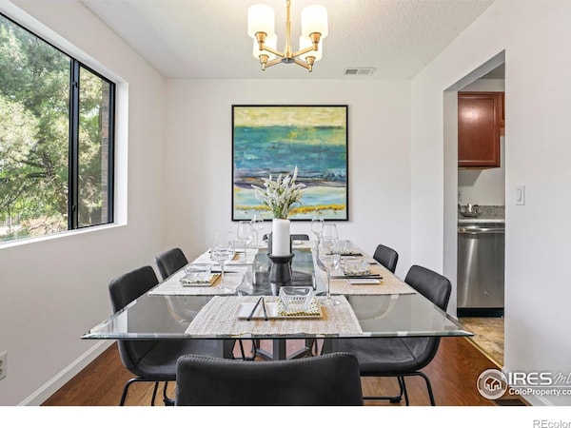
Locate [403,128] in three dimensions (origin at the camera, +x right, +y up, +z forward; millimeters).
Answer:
(1345, 965, 3846)

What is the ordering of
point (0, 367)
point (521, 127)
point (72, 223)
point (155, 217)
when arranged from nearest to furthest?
point (0, 367) < point (521, 127) < point (72, 223) < point (155, 217)

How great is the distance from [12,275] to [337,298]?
167 centimetres

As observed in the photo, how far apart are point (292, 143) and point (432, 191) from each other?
155 cm

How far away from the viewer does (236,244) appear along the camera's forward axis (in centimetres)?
253

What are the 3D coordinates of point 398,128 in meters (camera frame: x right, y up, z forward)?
(1.28, 0.97, 3.85)

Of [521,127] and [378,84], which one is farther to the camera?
[378,84]

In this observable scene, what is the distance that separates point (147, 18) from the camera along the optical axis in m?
2.52

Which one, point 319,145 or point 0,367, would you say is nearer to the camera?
point 0,367

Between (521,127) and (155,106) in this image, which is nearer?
(521,127)

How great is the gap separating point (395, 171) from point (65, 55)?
320cm

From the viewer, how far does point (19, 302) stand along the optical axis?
183cm

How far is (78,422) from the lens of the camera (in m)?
0.60

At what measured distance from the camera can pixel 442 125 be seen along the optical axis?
3085 mm

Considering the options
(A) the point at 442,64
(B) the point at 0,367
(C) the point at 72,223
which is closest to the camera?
(B) the point at 0,367

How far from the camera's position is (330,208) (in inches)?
150

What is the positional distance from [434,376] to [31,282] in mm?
2511

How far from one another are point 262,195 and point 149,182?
2152mm

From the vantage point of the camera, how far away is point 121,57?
2.88m

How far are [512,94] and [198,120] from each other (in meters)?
2.97

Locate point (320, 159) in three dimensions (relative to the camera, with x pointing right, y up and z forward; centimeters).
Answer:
(39, 61, 382)

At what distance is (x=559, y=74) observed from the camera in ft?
5.67

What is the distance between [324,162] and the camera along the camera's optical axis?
3823 millimetres
